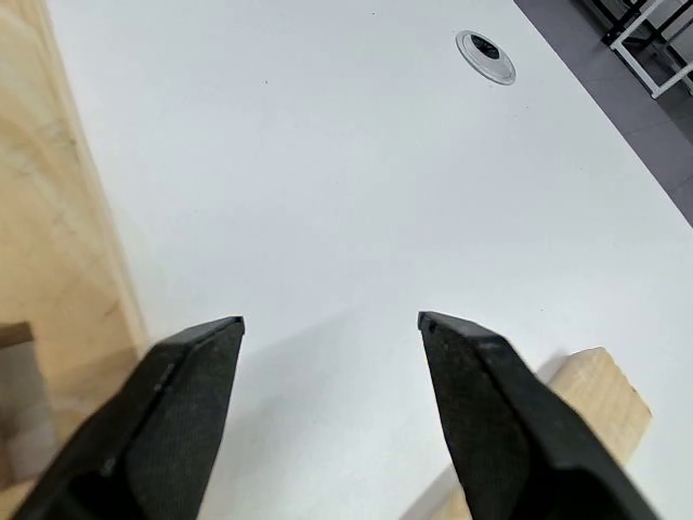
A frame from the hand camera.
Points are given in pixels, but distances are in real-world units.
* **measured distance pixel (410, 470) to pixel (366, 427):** 1.0 inches
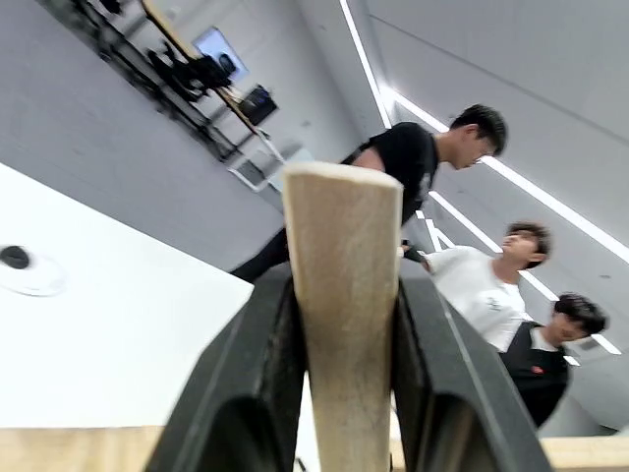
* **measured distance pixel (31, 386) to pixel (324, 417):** 11.0 inches
